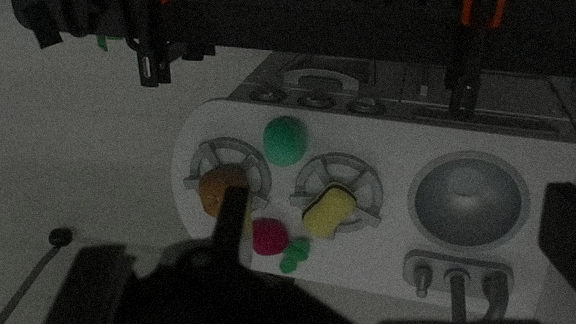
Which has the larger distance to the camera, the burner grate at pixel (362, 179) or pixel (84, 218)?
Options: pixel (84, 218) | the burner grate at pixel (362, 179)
pixel (84, 218)
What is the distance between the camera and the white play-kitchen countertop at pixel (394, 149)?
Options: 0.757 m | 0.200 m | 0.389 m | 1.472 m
0.757 m
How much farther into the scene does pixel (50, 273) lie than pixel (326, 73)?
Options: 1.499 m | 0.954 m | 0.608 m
0.954 m
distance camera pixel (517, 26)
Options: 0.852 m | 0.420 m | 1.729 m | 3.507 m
0.420 m
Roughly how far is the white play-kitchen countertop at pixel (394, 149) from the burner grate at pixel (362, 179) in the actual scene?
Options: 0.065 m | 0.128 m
0.065 m
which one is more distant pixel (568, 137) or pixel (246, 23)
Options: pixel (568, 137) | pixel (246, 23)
pixel (568, 137)
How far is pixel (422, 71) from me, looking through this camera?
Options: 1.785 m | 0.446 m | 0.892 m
0.892 m
